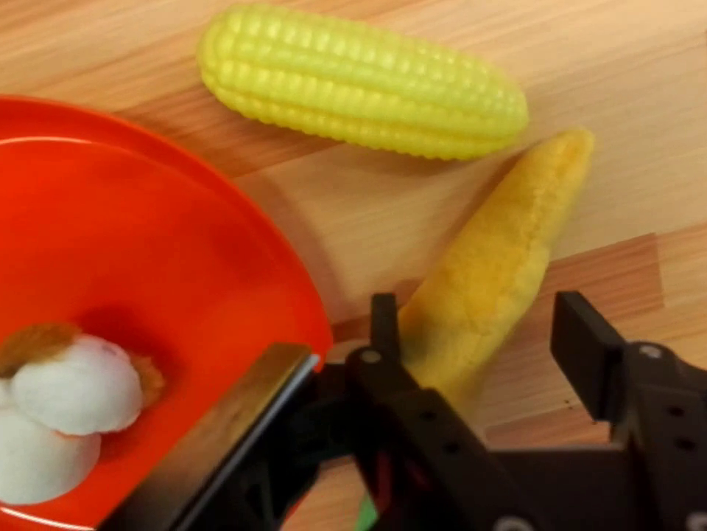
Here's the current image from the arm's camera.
[request] So how far is the surface at (490, 105) from the red plate at (141, 221)?
[reply] 119 millimeters.
[request] How much is the distance from the bright yellow corn at (363, 80) to the surface at (325, 161)?
[reply] 42 millimeters.
[request] What's the camera's distance to the red plate at (141, 221)?
[reply] 185 millimeters.
[request] I want to know how far the surface at (36, 405) is from the surface at (11, 313).
[reply] 48 millimeters.
[request] How far from the camera would you say the surface at (490, 105) is?
[reply] 142 millimeters.
